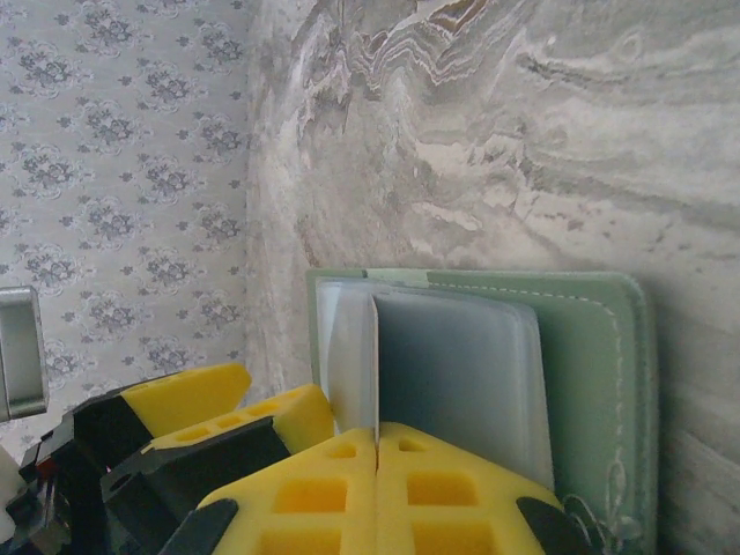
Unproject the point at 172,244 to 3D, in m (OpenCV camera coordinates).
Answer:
(-0.253, -0.043, 0.572)

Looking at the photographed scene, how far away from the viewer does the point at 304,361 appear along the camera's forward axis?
0.257m

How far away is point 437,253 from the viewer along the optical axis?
0.114m

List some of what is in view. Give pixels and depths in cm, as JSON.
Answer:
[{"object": "card holder", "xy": [590, 348], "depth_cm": 6.6}]

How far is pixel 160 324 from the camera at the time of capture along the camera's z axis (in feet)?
1.880

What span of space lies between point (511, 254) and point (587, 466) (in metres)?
0.039

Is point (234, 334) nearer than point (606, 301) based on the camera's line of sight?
No

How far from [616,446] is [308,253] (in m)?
0.203

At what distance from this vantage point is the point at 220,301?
59.7cm

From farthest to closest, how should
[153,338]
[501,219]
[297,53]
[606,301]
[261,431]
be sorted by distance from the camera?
[153,338]
[297,53]
[261,431]
[501,219]
[606,301]

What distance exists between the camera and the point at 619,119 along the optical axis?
65 millimetres

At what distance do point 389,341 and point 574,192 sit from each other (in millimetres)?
60

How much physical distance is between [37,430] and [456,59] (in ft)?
2.077

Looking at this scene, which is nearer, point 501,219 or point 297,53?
point 501,219

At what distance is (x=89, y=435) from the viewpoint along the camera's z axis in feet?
0.689

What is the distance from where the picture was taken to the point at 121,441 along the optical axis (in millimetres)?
217

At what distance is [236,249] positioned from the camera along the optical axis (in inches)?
23.63

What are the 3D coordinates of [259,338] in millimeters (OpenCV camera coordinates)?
(-111, 60, 449)
